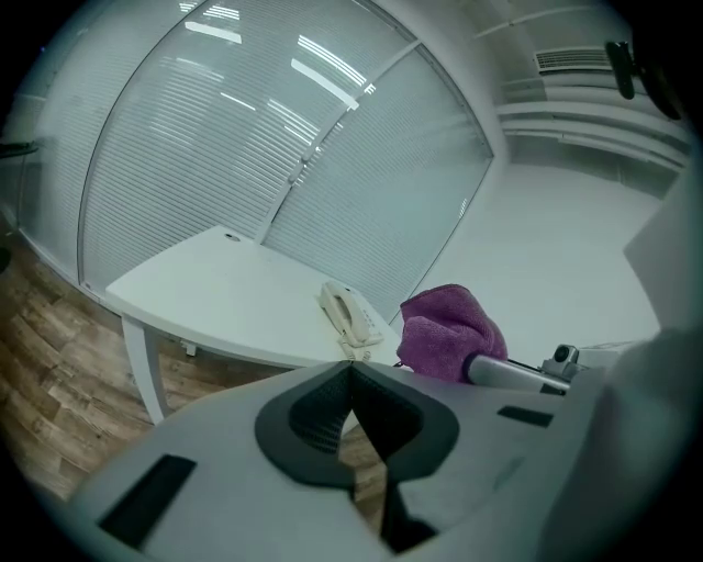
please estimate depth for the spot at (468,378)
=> approximately 4.2in
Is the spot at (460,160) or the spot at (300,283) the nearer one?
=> the spot at (300,283)
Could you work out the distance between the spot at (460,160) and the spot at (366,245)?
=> approximately 38.1in
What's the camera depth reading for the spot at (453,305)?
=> approximately 5.2in
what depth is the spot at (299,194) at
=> approximately 27.6in
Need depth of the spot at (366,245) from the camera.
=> approximately 37.3in
